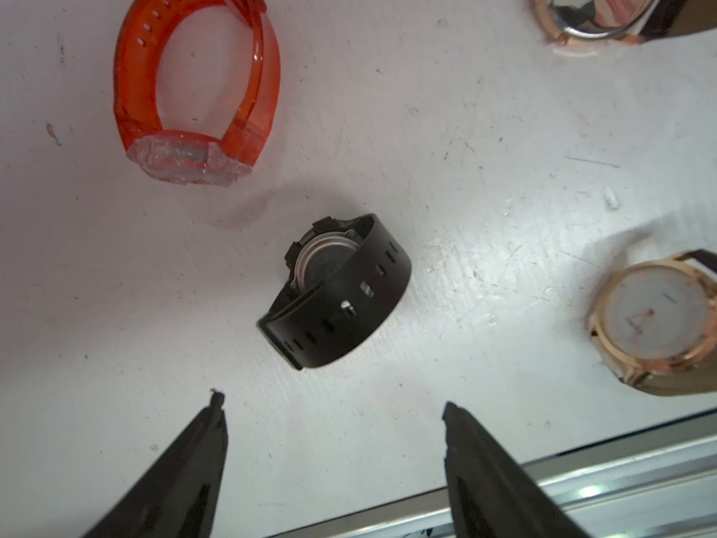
If the gripper was sweeping rightward in the camera view to line up with the brown-strap watch @ [694, 321] and stopped now, which describes its error, overshot or stopped short?
[a] stopped short
[b] overshot
Answer:
a
Measured horizontally, which is nearer the left border of the photo: the brown-strap watch @ [694, 321] or the orange watch @ [178, 155]?
[a] the brown-strap watch
[b] the orange watch
Answer:
b
